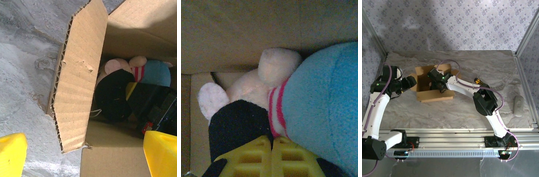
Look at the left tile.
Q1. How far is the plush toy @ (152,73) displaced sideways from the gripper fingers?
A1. Right by 11.9 centimetres

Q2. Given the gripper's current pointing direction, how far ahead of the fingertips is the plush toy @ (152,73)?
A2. 18.6 centimetres

